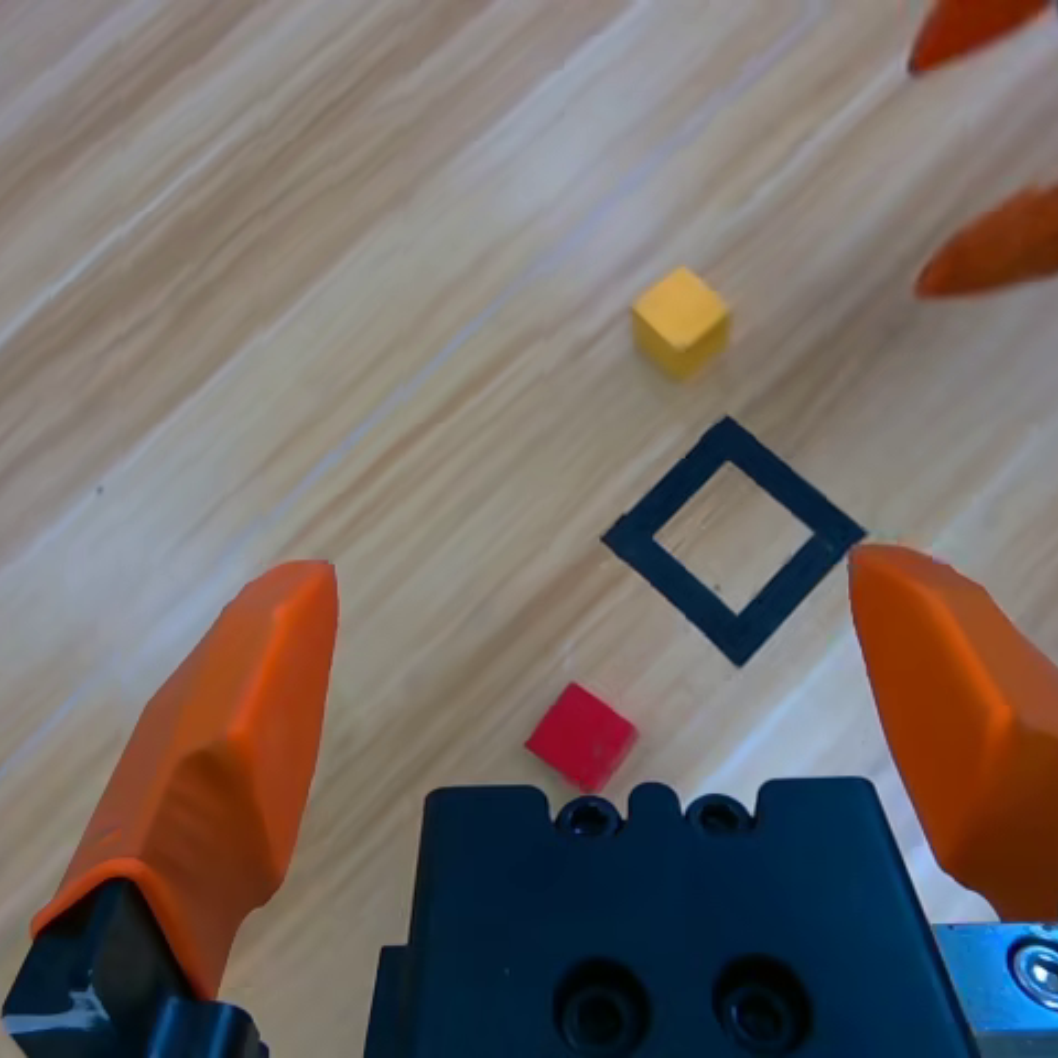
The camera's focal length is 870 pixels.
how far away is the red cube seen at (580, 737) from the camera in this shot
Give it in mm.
I'd estimate 415 millimetres.
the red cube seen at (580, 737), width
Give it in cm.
It measures about 4.2 centimetres.
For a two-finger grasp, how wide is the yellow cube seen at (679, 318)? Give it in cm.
Just about 5.3 centimetres.
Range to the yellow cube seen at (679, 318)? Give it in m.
Depth: 0.474 metres.
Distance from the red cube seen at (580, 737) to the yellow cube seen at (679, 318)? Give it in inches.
approx 9.1 inches
